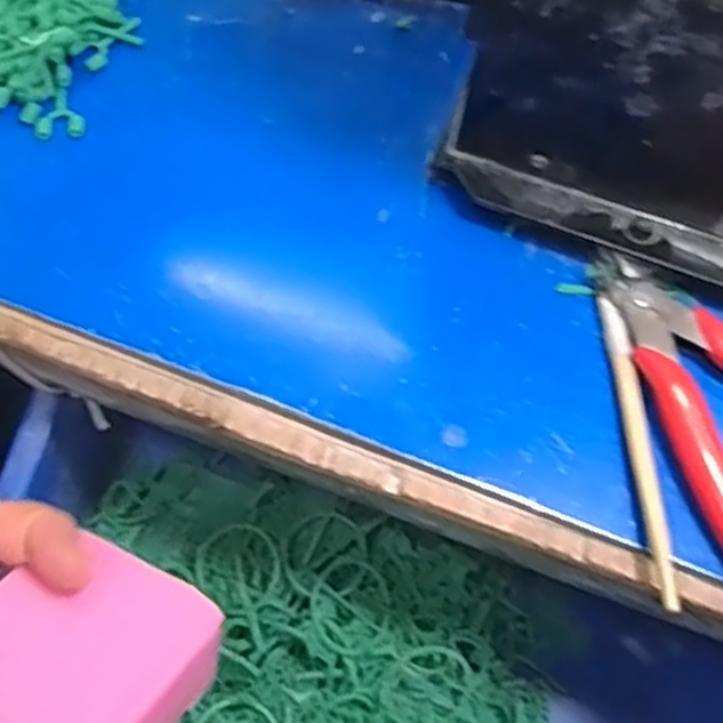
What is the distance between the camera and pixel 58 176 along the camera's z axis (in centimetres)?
31.6

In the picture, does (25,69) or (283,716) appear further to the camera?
(283,716)

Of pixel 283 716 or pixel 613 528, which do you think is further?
pixel 283 716

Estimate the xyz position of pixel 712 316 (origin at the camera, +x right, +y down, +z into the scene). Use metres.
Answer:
(0.120, -0.016, 0.290)

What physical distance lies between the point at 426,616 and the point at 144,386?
0.540 feet

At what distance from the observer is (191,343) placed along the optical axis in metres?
0.29

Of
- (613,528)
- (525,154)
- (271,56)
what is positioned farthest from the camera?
(271,56)

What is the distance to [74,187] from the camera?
1.033 feet

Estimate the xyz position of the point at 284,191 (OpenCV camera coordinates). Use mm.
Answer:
(-30, -67, 319)

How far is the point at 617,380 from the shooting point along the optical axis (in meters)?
0.28

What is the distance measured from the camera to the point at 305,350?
0.944ft

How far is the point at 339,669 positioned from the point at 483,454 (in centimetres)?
13.6

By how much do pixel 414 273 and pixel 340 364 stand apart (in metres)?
0.04

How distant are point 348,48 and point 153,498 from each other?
219mm

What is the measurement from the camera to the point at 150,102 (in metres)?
0.33

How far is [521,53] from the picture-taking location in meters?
0.26

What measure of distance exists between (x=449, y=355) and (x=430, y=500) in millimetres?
49

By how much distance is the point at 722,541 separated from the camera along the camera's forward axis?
26.4 cm

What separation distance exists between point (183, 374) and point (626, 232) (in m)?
0.16

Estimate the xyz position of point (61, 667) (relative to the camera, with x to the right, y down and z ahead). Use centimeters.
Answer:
(-7.4, 7.4, 21.6)

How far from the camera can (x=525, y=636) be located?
0.38 m

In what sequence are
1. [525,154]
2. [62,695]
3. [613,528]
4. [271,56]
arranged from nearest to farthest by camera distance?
1. [62,695]
2. [613,528]
3. [525,154]
4. [271,56]
